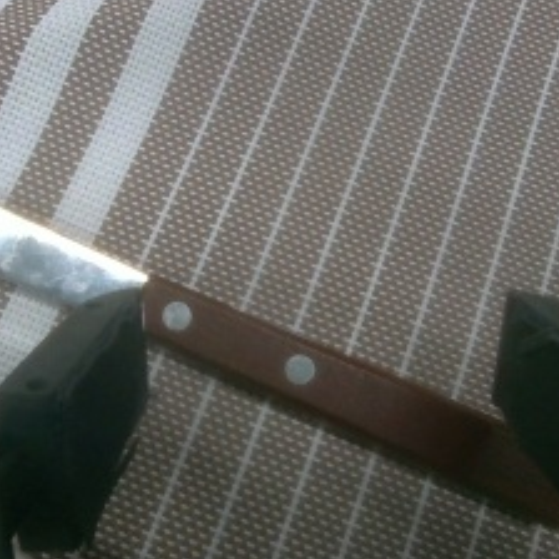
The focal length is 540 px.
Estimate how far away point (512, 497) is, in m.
0.097
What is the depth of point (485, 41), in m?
0.149
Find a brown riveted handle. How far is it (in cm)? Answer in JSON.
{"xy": [427, 427], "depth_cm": 11.2}
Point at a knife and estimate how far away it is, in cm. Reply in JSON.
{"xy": [388, 410], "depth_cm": 11.2}
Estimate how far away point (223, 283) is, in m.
0.129
